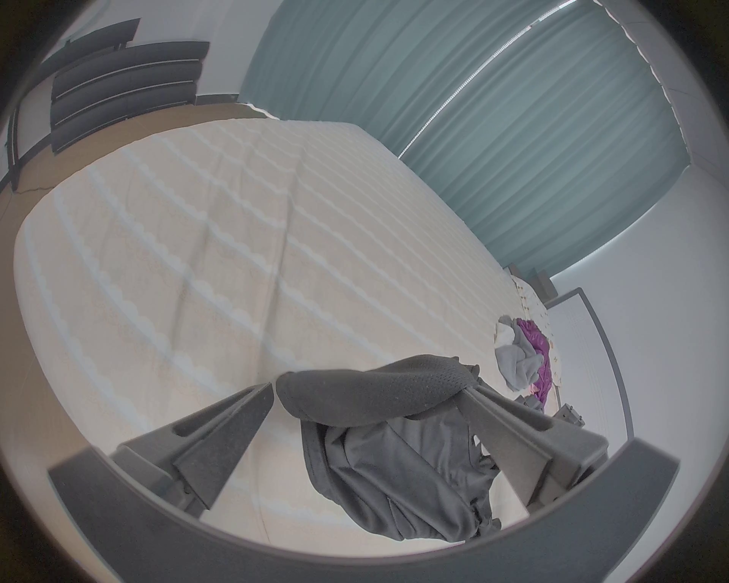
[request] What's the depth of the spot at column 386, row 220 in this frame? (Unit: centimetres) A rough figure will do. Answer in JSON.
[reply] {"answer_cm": 50}
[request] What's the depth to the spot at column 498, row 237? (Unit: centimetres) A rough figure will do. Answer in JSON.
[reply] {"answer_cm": 138}
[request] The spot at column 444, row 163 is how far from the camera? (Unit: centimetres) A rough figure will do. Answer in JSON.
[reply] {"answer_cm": 118}
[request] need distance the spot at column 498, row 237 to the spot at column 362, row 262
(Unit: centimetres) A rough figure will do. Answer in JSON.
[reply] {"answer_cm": 154}
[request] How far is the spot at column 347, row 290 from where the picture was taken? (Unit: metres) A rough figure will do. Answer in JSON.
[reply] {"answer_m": 0.31}
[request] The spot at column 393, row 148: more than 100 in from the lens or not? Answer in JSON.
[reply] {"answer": false}
